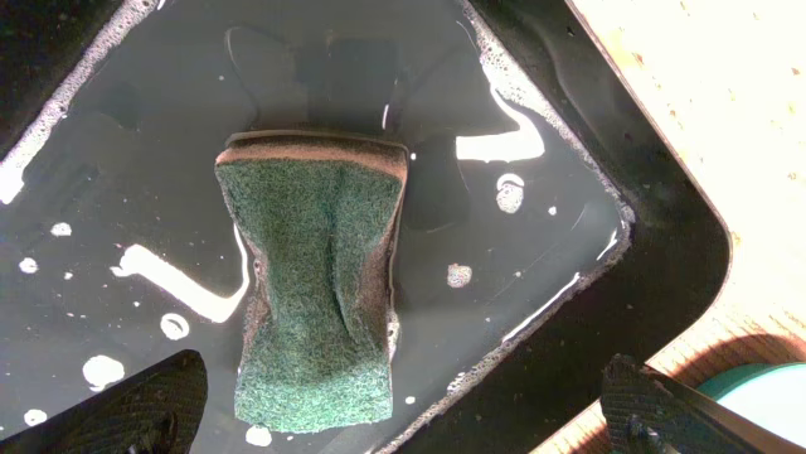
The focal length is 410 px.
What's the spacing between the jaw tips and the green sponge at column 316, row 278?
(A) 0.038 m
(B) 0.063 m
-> (A)
